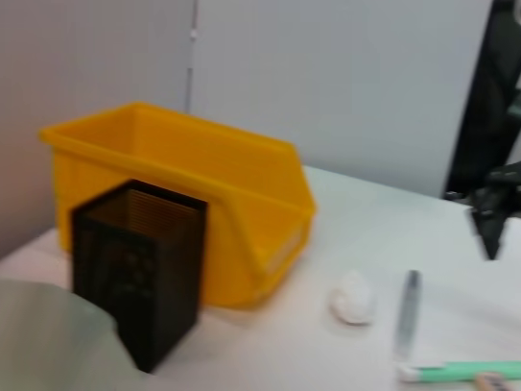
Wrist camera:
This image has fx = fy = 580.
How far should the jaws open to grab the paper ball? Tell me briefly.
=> Looks like 1.6 inches.
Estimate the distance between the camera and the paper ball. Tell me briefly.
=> 20.1 inches from the camera.
